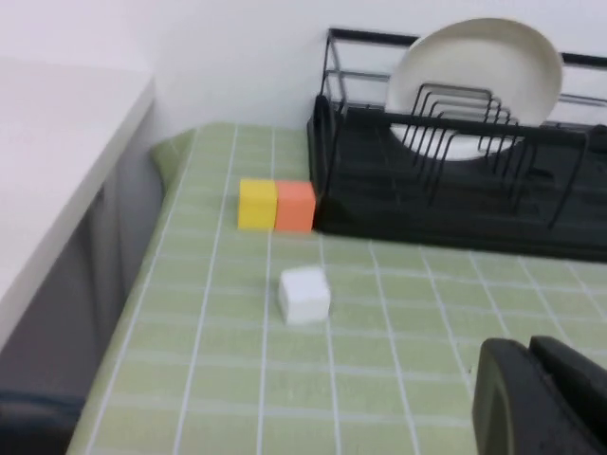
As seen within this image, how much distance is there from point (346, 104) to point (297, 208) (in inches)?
4.10

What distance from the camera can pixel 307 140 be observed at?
0.734m

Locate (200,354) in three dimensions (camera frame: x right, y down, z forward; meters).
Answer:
(-0.069, 0.082, 0.395)

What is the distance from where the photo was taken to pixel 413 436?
1.176 feet

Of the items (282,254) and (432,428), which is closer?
(432,428)

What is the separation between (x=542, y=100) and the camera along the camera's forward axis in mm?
669

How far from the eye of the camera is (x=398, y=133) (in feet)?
2.327

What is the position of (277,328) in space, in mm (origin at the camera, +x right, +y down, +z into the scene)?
(-17, 69, 427)

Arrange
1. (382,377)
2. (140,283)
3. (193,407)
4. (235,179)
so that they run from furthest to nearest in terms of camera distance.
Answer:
(235,179), (140,283), (382,377), (193,407)

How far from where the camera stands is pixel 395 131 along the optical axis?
711mm

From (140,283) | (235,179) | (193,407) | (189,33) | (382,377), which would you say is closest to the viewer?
(193,407)

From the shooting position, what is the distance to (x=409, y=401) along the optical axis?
1.254 ft

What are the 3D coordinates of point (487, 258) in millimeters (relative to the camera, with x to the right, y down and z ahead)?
(178, 21, 545)

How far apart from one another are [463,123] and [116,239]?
1.718 ft

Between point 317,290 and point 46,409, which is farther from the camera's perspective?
point 46,409

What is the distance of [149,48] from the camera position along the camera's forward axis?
71.6cm

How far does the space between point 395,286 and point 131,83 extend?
1.407 ft

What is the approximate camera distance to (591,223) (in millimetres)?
565

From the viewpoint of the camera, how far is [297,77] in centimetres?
73.9

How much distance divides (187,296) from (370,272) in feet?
0.525

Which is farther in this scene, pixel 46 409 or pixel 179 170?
pixel 46 409

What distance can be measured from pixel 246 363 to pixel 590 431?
0.329 m

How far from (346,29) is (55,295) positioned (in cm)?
59.6
